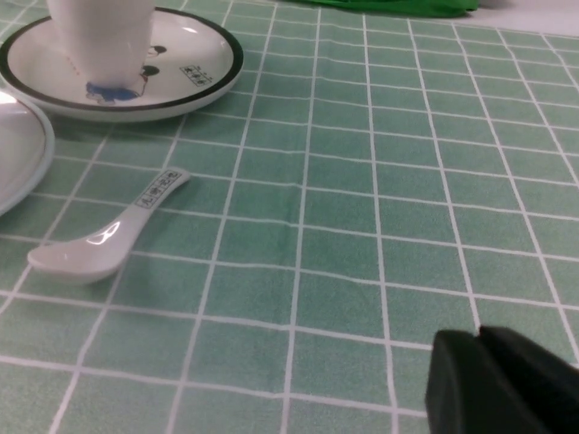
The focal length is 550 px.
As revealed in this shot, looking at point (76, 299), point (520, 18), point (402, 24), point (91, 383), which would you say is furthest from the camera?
point (520, 18)

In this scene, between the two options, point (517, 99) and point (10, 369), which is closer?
point (10, 369)

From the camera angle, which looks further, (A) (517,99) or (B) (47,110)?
(A) (517,99)

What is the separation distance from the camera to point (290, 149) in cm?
40.1

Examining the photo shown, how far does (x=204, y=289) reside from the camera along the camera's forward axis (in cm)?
29.4

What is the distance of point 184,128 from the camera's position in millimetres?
410

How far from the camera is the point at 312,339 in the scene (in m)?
0.28

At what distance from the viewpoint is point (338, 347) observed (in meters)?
0.27

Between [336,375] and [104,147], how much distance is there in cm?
23.2

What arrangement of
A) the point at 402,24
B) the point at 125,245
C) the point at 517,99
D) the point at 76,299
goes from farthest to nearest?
the point at 402,24 > the point at 517,99 > the point at 125,245 > the point at 76,299

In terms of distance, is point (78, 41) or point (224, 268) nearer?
point (224, 268)

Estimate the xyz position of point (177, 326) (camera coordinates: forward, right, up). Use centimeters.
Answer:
(27.4, -5.7, -5.5)

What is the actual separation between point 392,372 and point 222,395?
0.271ft

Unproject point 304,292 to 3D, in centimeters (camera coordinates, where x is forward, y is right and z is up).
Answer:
(29.9, 0.8, -4.1)

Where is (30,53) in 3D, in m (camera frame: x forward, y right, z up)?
(0.446, -0.211, 0.134)

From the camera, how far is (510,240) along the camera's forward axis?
1.143 feet

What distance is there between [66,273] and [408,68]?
1.221ft

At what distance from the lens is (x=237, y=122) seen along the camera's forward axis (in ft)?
1.39

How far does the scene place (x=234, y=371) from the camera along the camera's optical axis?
258 millimetres

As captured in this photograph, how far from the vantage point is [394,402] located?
25.4 cm

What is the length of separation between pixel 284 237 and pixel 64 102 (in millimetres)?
184

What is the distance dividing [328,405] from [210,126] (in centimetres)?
24.1

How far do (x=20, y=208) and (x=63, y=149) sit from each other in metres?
0.06
